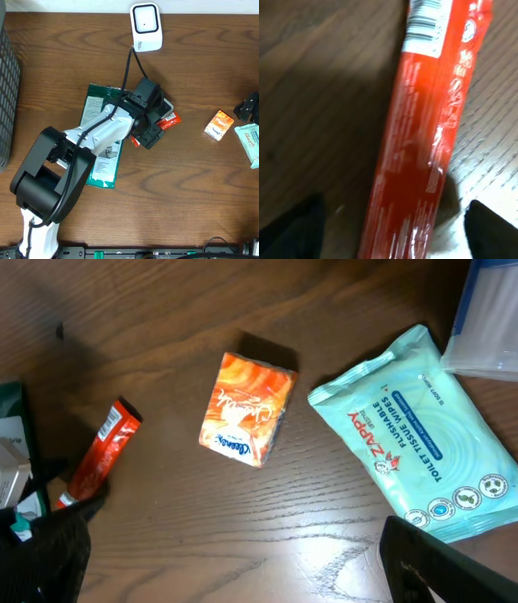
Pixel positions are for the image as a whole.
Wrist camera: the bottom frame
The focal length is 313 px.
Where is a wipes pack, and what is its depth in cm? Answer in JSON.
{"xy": [427, 452], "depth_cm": 19.0}
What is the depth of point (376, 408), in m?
0.20
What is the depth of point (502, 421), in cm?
19.2
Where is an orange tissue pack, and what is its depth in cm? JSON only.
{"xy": [246, 411], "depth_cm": 22.1}
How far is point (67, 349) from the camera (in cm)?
31.5
